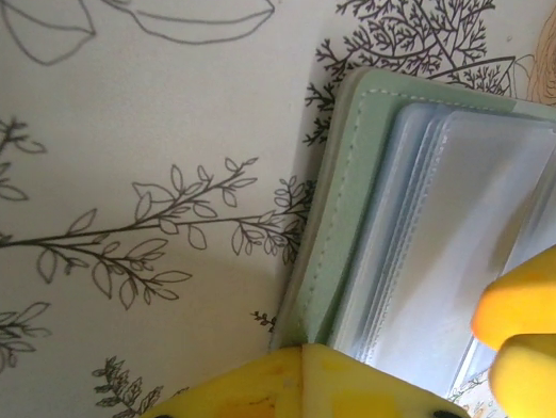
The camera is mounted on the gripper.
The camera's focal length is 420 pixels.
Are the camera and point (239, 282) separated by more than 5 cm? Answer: yes
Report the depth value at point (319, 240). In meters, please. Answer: 0.079 m
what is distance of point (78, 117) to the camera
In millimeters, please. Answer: 52 mm
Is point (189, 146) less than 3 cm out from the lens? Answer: no
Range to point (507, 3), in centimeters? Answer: 9.1 cm
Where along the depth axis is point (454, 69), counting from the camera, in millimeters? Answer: 89 mm
